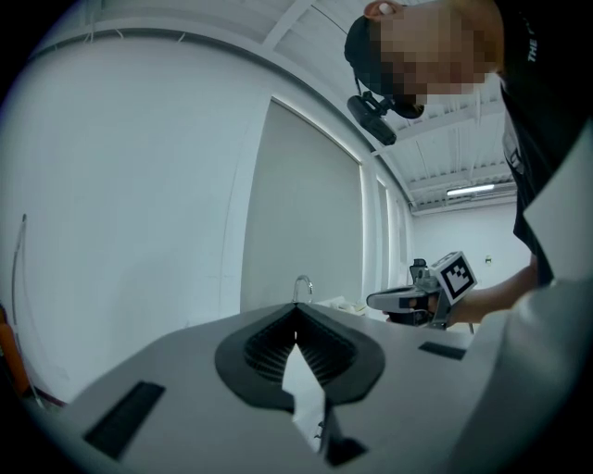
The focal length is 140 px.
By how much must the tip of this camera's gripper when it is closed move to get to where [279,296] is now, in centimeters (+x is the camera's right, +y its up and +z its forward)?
(-13.0, -37.5, 83.2)

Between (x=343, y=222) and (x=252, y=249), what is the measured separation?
3.310ft

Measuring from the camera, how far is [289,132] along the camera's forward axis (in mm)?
1086

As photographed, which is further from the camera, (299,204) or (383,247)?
(383,247)

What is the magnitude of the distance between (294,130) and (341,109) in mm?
633

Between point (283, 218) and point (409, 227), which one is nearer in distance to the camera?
point (283, 218)

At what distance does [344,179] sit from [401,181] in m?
1.848

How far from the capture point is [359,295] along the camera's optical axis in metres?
1.622

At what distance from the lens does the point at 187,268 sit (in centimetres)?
48.4

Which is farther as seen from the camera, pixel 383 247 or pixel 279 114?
pixel 383 247

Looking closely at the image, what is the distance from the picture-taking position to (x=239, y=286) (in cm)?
60.7

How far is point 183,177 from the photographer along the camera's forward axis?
19.24 inches

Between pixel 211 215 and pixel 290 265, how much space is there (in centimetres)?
63.8

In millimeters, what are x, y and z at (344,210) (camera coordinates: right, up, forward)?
(526, 286, 1486)

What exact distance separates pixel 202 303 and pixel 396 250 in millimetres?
2830

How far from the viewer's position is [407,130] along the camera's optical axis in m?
1.330

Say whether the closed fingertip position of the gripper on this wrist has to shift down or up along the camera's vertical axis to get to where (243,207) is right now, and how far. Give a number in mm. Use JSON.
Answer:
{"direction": "up", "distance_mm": 194}

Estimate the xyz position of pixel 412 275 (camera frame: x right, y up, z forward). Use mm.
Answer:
(2638, -887, 2585)

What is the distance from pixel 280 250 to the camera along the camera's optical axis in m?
0.971

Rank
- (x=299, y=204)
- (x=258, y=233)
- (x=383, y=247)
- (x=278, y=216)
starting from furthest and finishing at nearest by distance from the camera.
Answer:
(x=383, y=247), (x=299, y=204), (x=278, y=216), (x=258, y=233)

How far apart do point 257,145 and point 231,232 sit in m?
0.528

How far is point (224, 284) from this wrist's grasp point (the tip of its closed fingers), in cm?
59.2

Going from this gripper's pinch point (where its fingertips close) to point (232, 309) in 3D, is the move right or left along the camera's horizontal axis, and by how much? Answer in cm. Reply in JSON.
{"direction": "left", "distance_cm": 30.8}

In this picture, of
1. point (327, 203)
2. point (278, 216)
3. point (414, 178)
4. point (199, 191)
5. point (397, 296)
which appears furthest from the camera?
point (414, 178)

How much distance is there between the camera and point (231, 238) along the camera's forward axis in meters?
0.610

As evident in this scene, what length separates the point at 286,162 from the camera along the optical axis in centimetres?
104.9

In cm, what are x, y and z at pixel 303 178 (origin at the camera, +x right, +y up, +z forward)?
(5.9, 50.1, 114.7)
